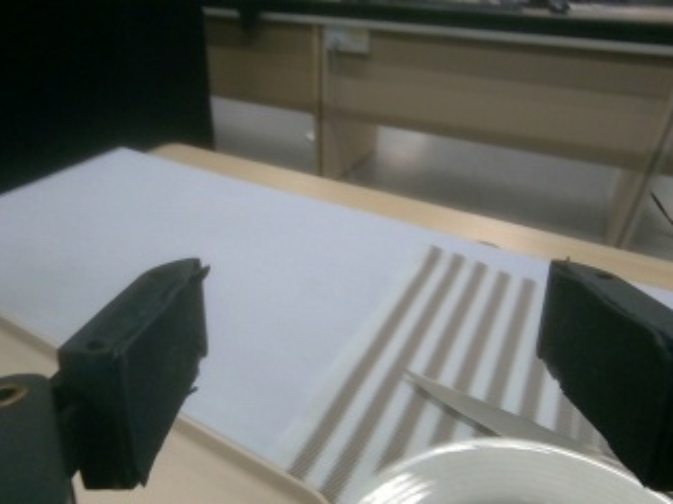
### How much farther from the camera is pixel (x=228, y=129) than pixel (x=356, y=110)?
42 cm.

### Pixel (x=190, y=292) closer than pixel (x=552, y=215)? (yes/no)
Yes.

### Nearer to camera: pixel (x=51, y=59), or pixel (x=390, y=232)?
Pixel (x=390, y=232).

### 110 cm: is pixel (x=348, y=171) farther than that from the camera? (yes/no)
Yes.

